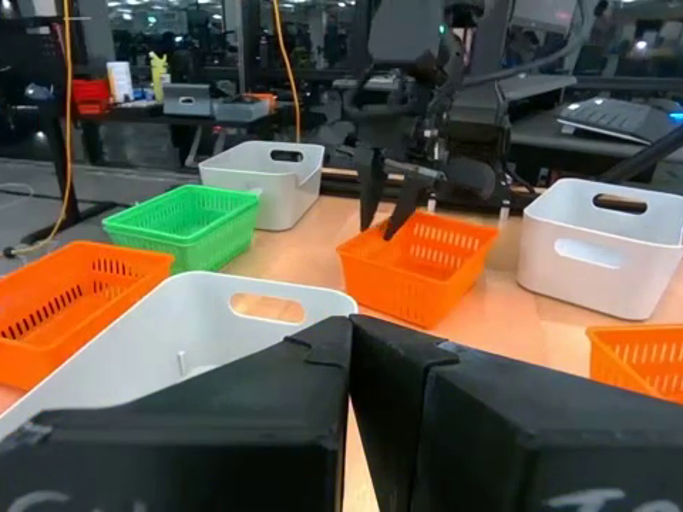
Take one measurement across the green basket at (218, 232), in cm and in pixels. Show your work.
Actual size ~ 16.7 cm
Edge pixels: (110, 236), (255, 222)
Size in pixels = sqrt((255 - 110)**2 + (236 - 222)**2) = 146 px
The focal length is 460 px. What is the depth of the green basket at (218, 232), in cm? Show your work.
Distance from the camera = focal length * actual size / size in pixels = 460 * 16.7 / 146 = 52.6 cm
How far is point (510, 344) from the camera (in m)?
0.397
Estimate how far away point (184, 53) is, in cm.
273.2
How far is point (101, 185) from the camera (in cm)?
277.4
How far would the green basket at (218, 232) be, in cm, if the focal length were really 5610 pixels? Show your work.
Distance from the camera = focal length * actual size / size in pixels = 5610 * 16.7 / 146 = 641.7 cm
